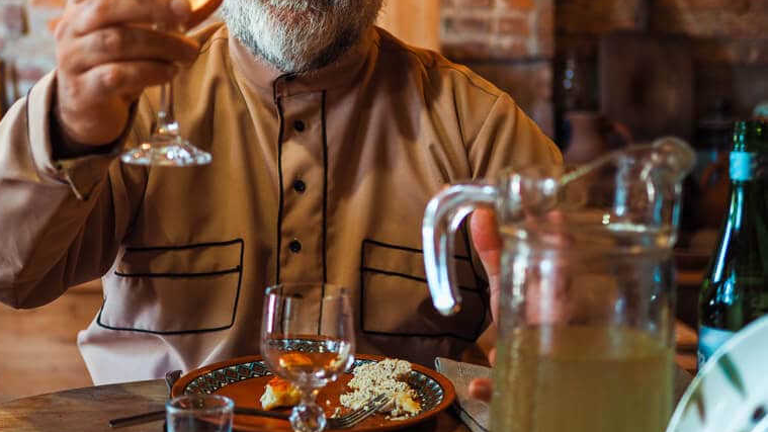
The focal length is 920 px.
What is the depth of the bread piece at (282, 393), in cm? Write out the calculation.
Edges: (260, 398), (300, 397)
True size ≈ 4.1 cm
Size in pixels = √((300 - 260)² + (398 - 397)²) = 40 px
Distance = focal length · true size / size in pixels = 920 · 4.1 / 40 = 94.3 cm
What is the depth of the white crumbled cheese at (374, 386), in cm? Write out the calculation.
Edges: (339, 398), (418, 398)
True size ≈ 8.4 cm
Size in pixels = 418 - 339 = 79 px
Distance = focal length · true size / size in pixels = 920 · 8.4 / 79 = 97.8 cm
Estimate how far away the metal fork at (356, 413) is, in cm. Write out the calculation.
Edges: (326, 429), (390, 399)
True size ≈ 6.9 cm
Size in pixels = √((390 - 326)² + (429 - 399)²) = 71 px
Distance = focal length · true size / size in pixels = 920 · 6.9 / 71 = 89.4 cm
